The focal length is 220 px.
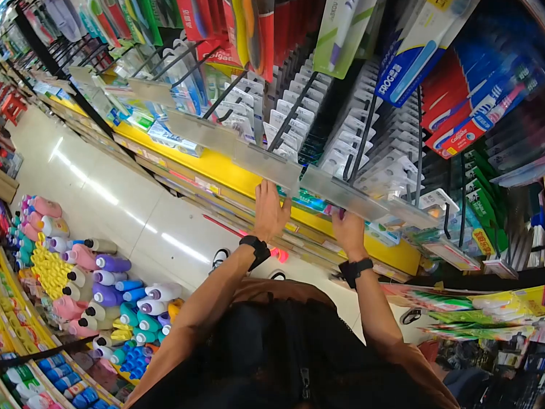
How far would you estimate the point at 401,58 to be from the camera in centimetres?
17.9

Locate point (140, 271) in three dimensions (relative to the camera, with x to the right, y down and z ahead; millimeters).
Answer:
(-880, 447, 1256)

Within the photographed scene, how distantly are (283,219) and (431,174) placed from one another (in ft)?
1.337

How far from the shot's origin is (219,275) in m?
0.376

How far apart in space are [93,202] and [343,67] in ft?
5.563

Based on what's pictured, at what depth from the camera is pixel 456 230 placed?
14.49 inches

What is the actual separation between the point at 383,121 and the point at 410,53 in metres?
0.236

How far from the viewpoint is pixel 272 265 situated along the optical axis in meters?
1.302

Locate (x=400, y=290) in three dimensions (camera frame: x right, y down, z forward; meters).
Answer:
(0.442, 0.295, 0.633)

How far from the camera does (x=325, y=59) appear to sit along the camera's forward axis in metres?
0.206

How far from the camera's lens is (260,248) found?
1.475 feet

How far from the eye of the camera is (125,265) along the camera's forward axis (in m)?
1.176

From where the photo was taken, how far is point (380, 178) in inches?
14.15

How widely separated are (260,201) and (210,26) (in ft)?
1.281

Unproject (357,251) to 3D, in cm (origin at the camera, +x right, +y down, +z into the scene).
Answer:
(18.7, 10.3, 45.7)

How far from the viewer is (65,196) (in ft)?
3.980
